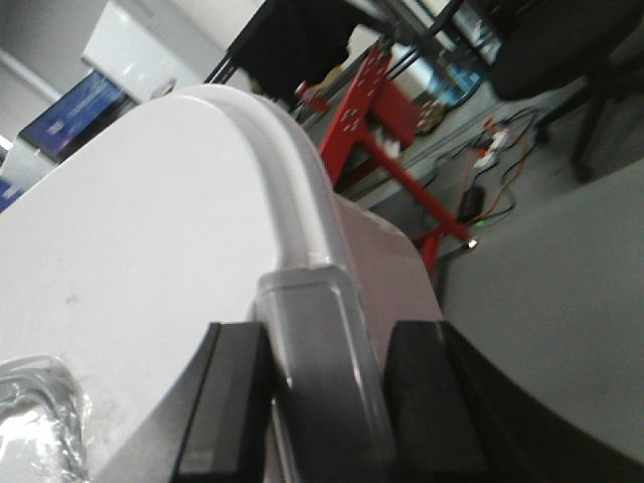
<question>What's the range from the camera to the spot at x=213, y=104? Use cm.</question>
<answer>18.9 cm.</answer>
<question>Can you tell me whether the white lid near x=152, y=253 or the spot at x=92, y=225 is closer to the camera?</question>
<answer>The white lid near x=152, y=253.</answer>
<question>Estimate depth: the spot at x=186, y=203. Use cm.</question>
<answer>16.2 cm.</answer>
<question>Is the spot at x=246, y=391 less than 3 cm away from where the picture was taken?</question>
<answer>No.</answer>
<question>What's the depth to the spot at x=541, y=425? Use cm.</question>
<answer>7.1 cm.</answer>
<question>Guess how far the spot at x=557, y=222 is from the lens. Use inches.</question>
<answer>59.4 in.</answer>
